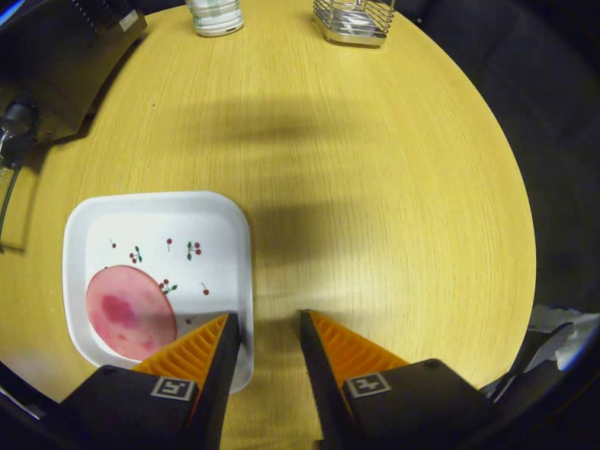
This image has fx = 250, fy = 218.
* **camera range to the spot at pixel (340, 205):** 18 cm
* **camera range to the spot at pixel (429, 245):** 18 cm
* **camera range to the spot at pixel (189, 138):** 18 cm
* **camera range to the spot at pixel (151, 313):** 15 cm
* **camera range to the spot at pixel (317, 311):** 16 cm
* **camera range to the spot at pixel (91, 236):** 16 cm
